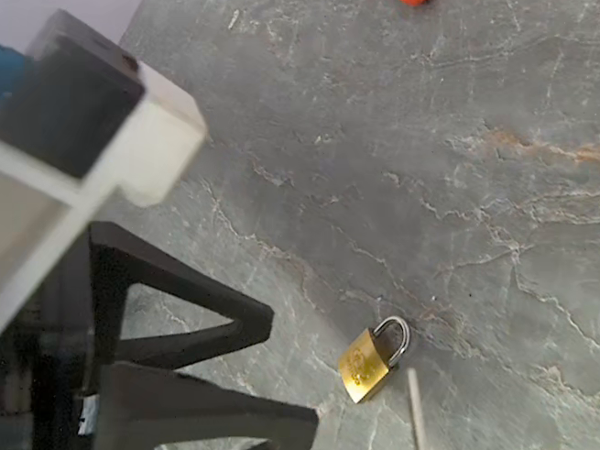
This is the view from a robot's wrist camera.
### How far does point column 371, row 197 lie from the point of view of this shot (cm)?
34.3 cm.

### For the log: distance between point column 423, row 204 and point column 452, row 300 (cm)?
5.1 cm.

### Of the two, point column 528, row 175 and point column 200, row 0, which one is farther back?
Point column 200, row 0.

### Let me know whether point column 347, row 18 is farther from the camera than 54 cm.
No.

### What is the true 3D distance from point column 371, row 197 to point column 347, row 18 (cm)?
12.4 cm.

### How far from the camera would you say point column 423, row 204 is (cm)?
31.4 cm.

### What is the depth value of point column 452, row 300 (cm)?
28.8 cm.

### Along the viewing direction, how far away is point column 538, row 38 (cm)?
28.6 cm.

